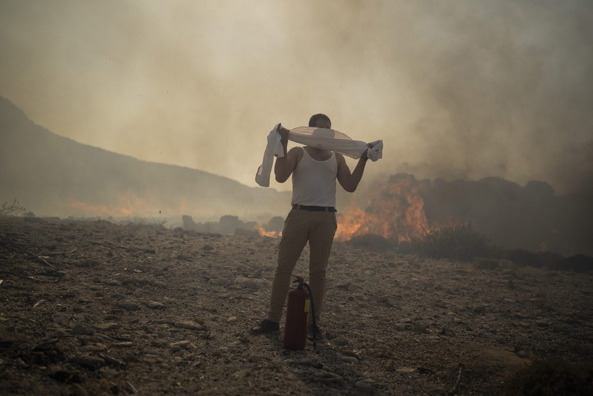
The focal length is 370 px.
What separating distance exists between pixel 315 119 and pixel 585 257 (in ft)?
34.0

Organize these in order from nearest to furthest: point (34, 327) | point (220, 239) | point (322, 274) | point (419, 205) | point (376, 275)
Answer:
point (34, 327) → point (322, 274) → point (376, 275) → point (220, 239) → point (419, 205)

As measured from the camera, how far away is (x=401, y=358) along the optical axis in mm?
3873

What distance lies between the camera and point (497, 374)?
3.46 meters

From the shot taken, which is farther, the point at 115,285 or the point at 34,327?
the point at 115,285

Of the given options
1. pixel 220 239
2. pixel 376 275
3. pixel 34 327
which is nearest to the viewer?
pixel 34 327

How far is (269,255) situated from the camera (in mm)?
9266

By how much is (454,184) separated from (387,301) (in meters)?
16.3

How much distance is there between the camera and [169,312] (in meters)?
4.44

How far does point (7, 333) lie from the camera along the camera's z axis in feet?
9.60

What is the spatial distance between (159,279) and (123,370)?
3199mm

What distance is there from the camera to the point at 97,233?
8.81 meters

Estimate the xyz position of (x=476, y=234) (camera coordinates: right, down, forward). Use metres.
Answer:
(6.02, 1.22, 12.23)

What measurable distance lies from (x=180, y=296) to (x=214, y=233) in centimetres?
729

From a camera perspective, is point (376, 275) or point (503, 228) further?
point (503, 228)

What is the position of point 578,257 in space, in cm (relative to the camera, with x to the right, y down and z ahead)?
(800, 169, 1038)

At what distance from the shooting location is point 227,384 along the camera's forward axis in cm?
284

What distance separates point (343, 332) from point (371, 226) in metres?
13.3

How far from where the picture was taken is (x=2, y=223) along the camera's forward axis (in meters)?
8.51

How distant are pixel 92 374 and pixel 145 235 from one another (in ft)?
26.5

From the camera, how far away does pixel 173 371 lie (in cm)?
292

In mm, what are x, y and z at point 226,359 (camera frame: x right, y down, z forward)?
(-636, 1461, 3303)

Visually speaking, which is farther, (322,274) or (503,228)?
(503,228)
